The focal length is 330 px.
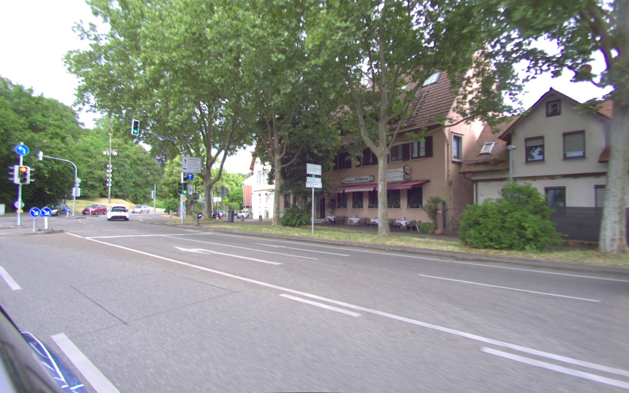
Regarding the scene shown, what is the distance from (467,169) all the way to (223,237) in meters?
14.2

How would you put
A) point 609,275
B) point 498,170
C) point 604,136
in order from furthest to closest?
point 498,170 > point 604,136 > point 609,275

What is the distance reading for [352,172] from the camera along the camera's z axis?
2636cm

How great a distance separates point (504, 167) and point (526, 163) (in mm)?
1032

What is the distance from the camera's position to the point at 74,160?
1856 inches

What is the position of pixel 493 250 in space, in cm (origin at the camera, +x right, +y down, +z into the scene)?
(637, 184, 1131)

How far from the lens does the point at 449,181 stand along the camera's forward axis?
65.9ft

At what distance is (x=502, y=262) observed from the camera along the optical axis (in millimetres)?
9598

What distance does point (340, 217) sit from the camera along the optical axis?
25.5m

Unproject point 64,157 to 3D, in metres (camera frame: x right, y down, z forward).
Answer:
(-33.71, -5.12, 44.93)

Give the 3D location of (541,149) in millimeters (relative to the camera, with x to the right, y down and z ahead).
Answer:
(14515, -2778, 20463)

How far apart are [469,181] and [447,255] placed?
12849mm

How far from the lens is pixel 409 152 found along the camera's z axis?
872 inches

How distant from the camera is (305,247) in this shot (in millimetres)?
12477

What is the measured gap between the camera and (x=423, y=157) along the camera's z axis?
21.4 m

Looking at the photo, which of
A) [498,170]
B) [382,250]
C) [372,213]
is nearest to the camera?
[382,250]

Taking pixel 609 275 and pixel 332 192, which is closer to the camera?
pixel 609 275

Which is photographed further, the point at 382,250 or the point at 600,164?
the point at 600,164

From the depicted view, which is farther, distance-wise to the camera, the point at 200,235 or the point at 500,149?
the point at 500,149

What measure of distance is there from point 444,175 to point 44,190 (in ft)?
192

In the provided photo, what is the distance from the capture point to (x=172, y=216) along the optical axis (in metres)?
47.6

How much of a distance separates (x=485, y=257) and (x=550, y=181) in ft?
30.8

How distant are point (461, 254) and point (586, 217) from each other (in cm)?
794
